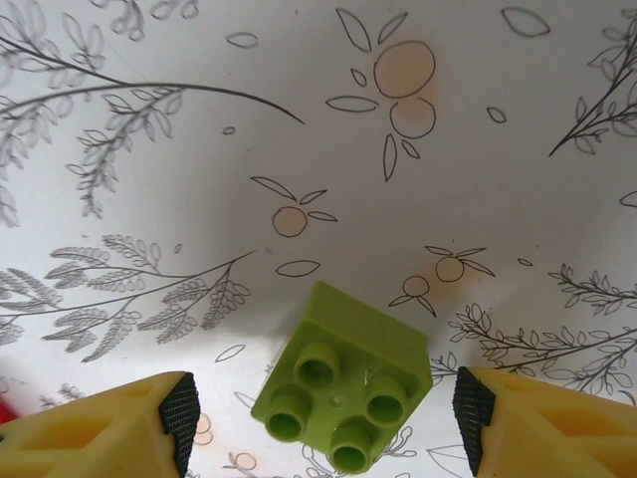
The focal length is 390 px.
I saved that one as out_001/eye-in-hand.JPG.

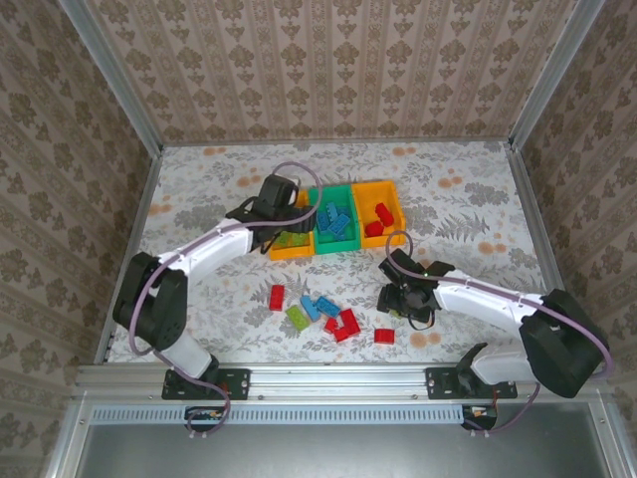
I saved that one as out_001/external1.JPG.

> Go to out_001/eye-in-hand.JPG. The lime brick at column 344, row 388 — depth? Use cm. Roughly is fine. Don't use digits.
Nine centimetres
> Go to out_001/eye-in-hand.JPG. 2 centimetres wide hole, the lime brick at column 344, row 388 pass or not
Nope
